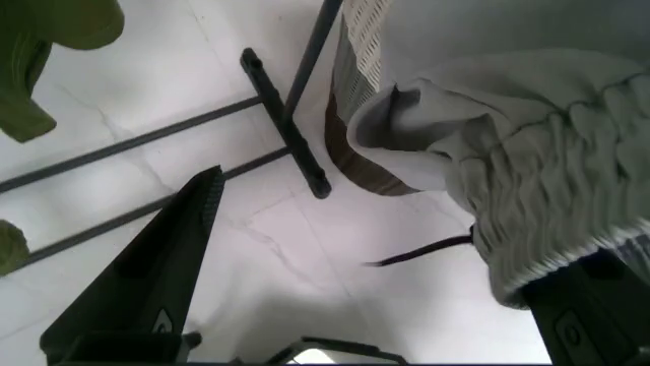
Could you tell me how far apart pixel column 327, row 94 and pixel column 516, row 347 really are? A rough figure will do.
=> around 796 millimeters
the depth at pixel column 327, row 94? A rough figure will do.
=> around 855 millimeters
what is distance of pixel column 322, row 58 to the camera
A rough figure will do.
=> around 884 millimeters
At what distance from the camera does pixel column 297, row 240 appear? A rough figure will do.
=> around 738 millimeters
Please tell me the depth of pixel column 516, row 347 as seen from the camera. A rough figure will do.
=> around 822 millimeters
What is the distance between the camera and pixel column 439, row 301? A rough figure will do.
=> around 797 millimeters
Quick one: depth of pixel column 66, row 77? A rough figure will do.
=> around 678 millimeters
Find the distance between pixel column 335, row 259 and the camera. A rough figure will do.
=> around 752 millimeters
